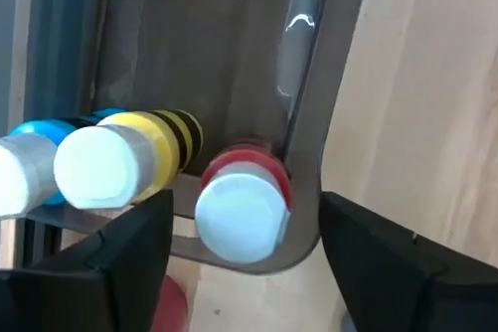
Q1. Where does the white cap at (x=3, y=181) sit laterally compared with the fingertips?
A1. left by 3.2 inches

